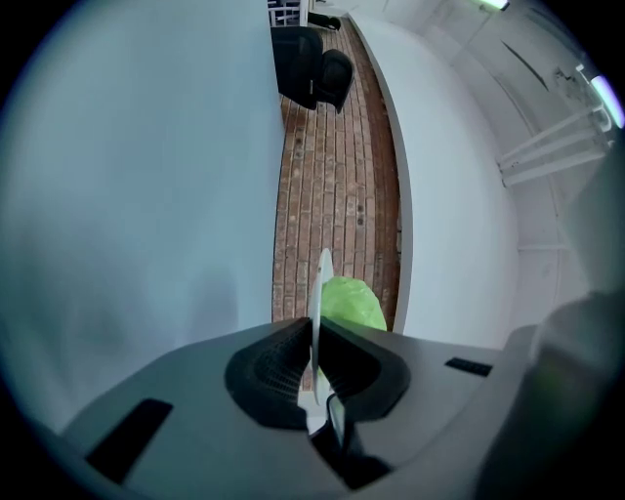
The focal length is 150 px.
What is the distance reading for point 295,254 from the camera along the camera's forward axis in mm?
704

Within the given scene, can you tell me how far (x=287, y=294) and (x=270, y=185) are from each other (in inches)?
19.99

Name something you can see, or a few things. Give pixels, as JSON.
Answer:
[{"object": "plate", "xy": [319, 277]}, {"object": "cabbage", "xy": [353, 305]}]

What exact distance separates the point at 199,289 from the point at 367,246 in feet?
2.345

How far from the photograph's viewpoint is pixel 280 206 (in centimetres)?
70.2

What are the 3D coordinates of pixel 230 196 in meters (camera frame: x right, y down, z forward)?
(-0.167, -0.106, 0.273)

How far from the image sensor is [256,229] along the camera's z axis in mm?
450

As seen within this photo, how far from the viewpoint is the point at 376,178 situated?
743mm

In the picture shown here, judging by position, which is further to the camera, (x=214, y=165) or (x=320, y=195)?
(x=320, y=195)

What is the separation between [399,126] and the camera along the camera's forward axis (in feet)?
2.056

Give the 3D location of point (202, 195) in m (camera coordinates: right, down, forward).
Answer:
(-0.164, -0.079, 0.186)

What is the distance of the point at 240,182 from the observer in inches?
12.09

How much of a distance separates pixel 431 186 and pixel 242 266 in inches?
36.92

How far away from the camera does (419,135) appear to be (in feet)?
2.068

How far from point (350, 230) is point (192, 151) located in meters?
0.682

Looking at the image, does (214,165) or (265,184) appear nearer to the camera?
(214,165)

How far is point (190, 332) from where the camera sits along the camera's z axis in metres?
0.159
